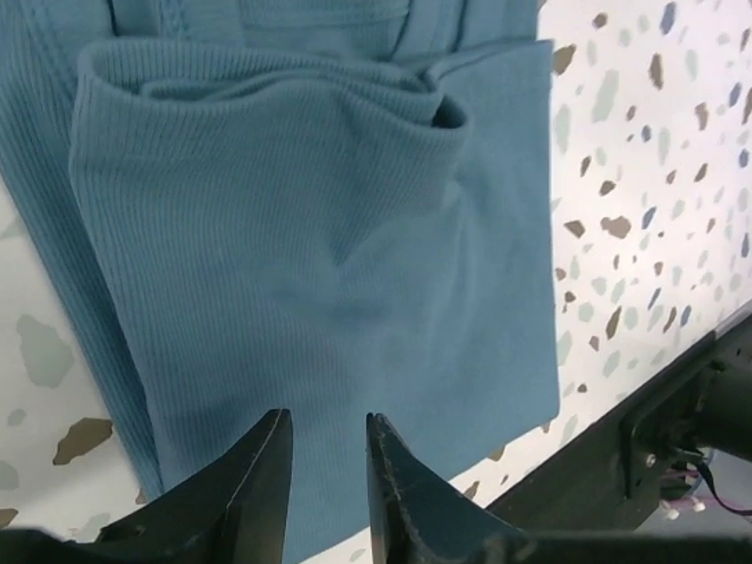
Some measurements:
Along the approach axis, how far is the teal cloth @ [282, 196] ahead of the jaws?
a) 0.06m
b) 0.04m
a)
